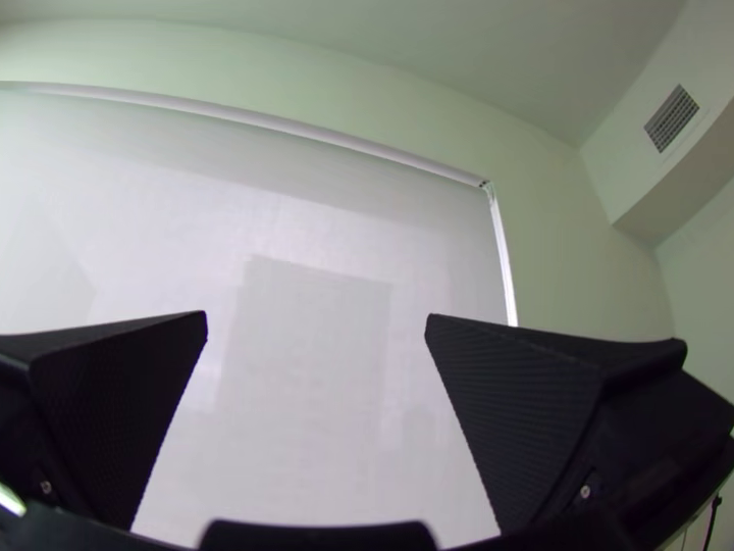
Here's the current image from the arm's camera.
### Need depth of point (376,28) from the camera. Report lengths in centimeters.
81.9 cm

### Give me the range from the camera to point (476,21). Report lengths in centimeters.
78.4 cm

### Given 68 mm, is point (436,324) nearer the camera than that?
no

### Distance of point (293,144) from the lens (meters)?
0.677 m

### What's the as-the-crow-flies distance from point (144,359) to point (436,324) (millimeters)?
82 mm

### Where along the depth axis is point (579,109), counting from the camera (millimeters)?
1003 mm

